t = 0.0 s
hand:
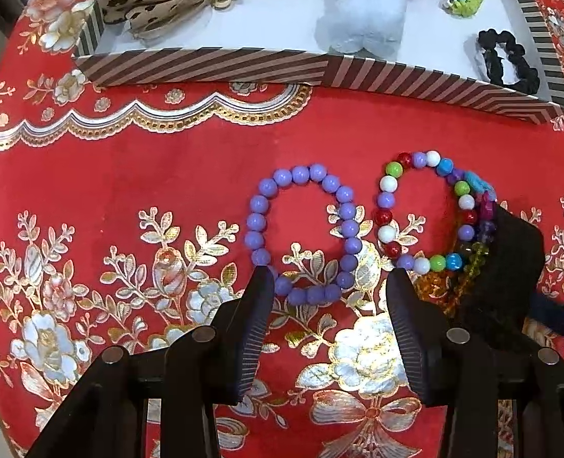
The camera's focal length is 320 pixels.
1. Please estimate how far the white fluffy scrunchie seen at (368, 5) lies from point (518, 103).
11.6 centimetres
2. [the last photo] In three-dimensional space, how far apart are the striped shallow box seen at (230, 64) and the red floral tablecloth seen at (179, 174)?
6.5 centimetres
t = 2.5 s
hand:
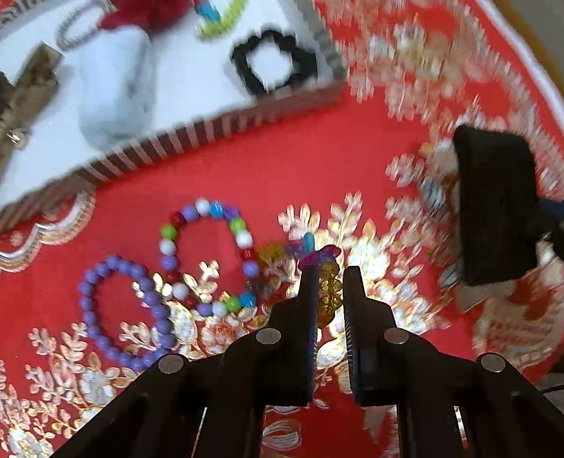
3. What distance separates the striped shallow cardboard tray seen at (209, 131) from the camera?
18.5 centimetres
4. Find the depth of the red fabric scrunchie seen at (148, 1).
18.7 centimetres
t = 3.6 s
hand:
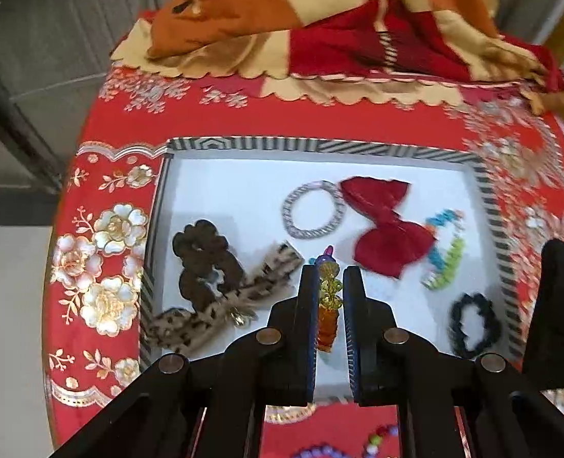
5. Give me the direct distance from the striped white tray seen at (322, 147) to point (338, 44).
16.9 centimetres
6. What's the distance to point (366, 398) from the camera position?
6.7 centimetres
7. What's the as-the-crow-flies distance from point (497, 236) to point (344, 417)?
23.0 centimetres
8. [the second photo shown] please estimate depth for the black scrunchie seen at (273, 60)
21.6 centimetres
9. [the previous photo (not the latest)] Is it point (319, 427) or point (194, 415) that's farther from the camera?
point (319, 427)
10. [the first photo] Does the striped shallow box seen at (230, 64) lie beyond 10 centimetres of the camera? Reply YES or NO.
YES
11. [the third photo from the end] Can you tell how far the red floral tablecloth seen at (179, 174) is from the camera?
16.6 centimetres
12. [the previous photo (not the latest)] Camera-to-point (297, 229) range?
20.0 centimetres
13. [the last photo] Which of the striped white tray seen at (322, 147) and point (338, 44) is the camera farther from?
point (338, 44)
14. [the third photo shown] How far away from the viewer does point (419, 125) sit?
34.6 centimetres
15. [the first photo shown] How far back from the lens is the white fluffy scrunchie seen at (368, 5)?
13.6 centimetres
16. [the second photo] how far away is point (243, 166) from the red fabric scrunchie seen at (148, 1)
16.3 centimetres
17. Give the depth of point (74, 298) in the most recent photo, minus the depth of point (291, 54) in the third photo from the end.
12.3 centimetres
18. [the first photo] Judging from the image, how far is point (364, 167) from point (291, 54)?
7.3 centimetres
